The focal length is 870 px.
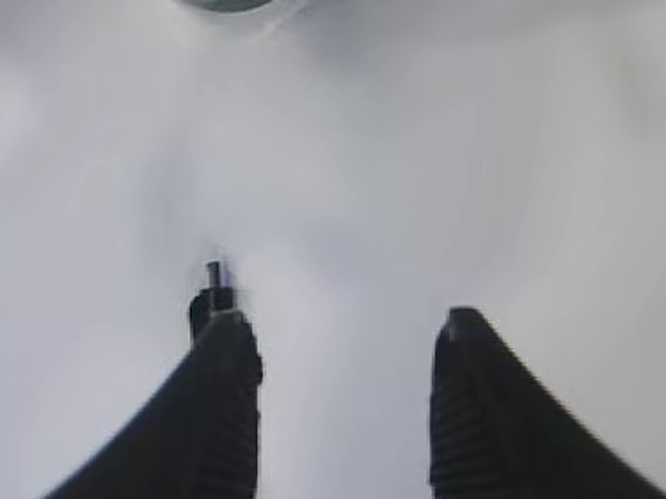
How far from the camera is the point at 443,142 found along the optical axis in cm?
30.9

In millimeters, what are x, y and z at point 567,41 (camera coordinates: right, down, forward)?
(85, -75, 307)

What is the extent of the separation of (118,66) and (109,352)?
0.102 metres

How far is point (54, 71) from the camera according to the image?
317 millimetres

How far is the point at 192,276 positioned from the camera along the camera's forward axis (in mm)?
313

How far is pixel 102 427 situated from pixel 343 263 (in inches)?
3.98

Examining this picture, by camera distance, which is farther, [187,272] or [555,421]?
[187,272]

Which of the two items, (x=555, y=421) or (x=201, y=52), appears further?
(x=201, y=52)

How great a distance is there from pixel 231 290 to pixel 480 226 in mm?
90

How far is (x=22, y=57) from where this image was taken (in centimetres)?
31.7

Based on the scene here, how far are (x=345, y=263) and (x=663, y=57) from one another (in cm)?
13.6

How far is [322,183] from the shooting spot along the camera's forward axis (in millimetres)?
311

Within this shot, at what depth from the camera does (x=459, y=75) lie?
30.9 centimetres

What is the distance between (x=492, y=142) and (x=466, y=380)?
0.221m

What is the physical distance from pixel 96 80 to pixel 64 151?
2.8 cm

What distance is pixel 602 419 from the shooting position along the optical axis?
1.005 feet

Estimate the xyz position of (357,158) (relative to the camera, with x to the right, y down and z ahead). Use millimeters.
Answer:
(9, -32, 311)

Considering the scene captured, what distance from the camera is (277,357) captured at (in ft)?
1.022

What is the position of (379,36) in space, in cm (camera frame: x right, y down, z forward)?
(1.7, -7.7, 31.1)

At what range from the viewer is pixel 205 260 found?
1.027ft
